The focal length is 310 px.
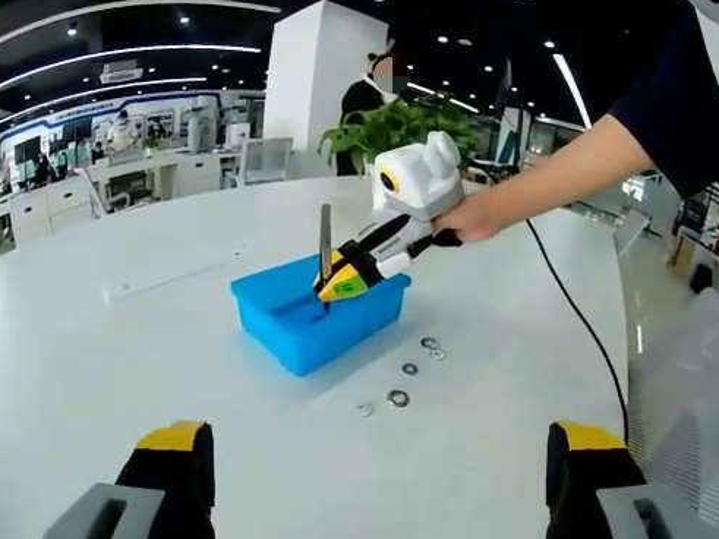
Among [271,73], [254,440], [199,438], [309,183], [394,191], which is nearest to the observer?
[199,438]

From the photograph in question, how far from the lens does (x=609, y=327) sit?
1.216 ft

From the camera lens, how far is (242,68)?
14.878 feet

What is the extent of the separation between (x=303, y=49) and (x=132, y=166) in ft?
6.938

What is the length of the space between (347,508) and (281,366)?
149 millimetres

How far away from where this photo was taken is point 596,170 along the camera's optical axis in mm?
236

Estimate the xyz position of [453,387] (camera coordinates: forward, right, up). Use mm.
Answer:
(263, 86, -109)

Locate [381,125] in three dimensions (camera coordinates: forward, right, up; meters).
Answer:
(0.685, 0.048, 0.346)

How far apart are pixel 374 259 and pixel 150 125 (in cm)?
639.7

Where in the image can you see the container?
(287, 320)

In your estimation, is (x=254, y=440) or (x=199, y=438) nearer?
(x=199, y=438)

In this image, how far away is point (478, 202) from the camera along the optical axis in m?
0.302

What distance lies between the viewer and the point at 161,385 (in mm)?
226

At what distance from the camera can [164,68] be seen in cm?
387.7

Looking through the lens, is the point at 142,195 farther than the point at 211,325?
Yes

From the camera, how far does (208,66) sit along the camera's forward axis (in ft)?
14.261

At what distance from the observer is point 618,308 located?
0.429m

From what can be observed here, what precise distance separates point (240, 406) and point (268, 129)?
3.848m
